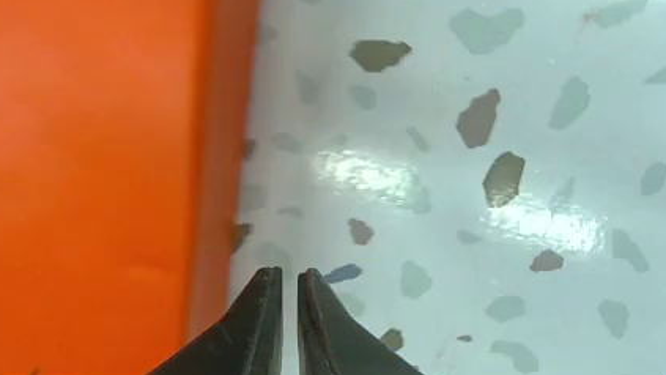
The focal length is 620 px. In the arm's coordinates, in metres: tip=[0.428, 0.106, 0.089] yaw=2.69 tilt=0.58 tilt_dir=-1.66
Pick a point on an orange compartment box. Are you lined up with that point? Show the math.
Orange compartment box: pixel (16, 44)
Spot straight below the gripper: (340, 178)
Error right in the picture ≈ -0.081 m
Error up in the picture ≈ 0.052 m
Picture right, in the arm's axes = (cos(yaw), sin(yaw)) = (cos(2.69), sin(2.69)) = (-0.900, 0.436)
Picture up, in the arm's axes = (-sin(yaw), cos(yaw)) = (-0.436, -0.900)
Move = error right × picture right + error up × picture up = -0.081 × (-0.900, 0.436) + 0.052 × (-0.436, -0.900) = (0.050, -0.082) m
New position = tip + move = (0.428, 0.106) + (0.050, -0.082) = (0.478, 0.024) m
Length of the move = √(0.050² + (-0.082)²) = 0.096 m
Lined up (within 0.02 m)? 0.096 ≥ 0.02, so no
